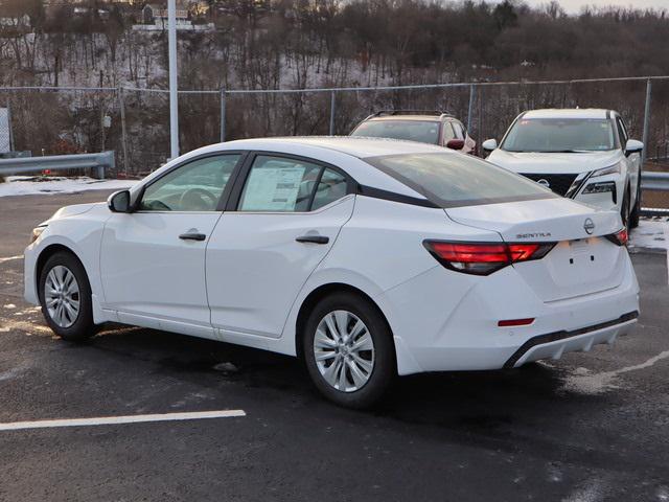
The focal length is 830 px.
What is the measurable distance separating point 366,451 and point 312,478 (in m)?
0.42

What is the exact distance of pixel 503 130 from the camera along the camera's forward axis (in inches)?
802

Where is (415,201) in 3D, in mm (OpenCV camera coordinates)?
(451, -276, 4625)

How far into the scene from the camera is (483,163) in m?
5.71

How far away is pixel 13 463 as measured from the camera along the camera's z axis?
4.02 metres

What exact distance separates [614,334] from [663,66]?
67.3 meters

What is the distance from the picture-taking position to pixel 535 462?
3.97 m

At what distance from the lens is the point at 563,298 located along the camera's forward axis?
446cm

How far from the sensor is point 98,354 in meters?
6.02

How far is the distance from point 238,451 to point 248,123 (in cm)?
5414

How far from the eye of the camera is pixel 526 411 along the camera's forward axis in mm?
4754

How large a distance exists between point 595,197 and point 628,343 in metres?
4.13

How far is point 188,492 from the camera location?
3.67 metres

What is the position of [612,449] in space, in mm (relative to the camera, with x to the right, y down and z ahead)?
(1384, 988, 4145)

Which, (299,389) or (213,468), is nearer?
(213,468)

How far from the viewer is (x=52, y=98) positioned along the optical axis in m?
59.4

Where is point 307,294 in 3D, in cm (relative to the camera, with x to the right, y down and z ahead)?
(-15, 25, 482)

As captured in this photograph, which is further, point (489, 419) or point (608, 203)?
point (608, 203)

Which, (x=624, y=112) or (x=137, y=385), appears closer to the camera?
(x=137, y=385)

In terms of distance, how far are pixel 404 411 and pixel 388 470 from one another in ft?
2.84

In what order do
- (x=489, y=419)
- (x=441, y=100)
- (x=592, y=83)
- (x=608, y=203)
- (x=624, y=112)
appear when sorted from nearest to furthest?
(x=489, y=419) < (x=608, y=203) < (x=592, y=83) < (x=624, y=112) < (x=441, y=100)

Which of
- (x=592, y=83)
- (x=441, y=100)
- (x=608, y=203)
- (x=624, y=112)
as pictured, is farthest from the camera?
(x=441, y=100)

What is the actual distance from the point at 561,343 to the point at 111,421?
2478mm
